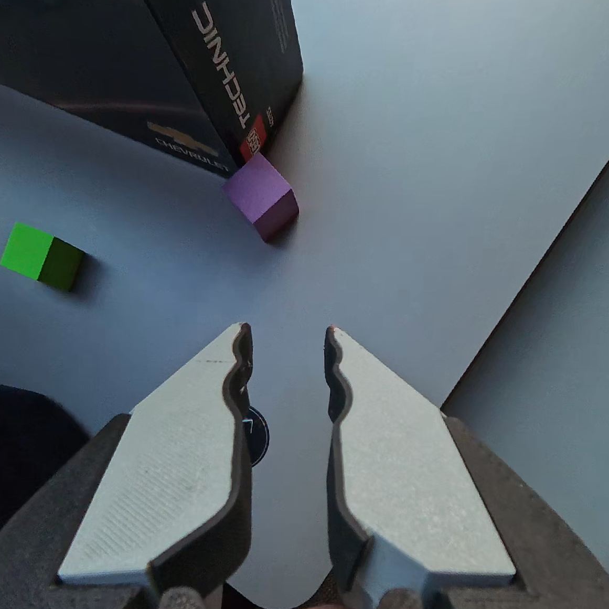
Q1. Compared with point column 2, row 302, is point column 109, row 521 farther from the camera?
[A] No
[B] Yes
A1. [A] No

Q2. Please tell me the depth of point column 602, row 45 as seen from the camera.
[A] 91.5 cm
[B] 45.8 cm
[C] 22.9 cm
A2. [C] 22.9 cm

Q3. Which is nearer to us in this shot, point column 551, row 474 or point column 483, row 332?
[A] point column 551, row 474
[B] point column 483, row 332
A3. [B] point column 483, row 332

Q4. Which one is more in the foreground, point column 470, row 591 or point column 6, row 56?
[A] point column 6, row 56
[B] point column 470, row 591
A4. [B] point column 470, row 591

